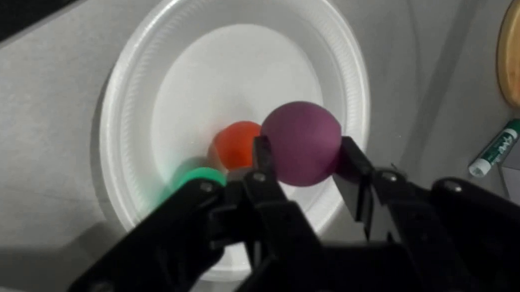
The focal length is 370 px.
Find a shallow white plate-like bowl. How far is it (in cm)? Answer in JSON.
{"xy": [241, 48], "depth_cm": 26.7}
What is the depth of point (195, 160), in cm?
26.4
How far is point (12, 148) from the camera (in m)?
0.213
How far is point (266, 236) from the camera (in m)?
0.092
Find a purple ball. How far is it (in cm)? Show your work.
Position in the image: (301, 130)
Opposite edges: (290, 103), (320, 181)
Size in the image = sqrt((320 - 290)**2 + (181 - 103)**2) = 84 px
True size ~ 3.8 cm
Distance from the camera = focal length * true size / size in the image = 370 * 3.8 / 84 = 16.7 cm
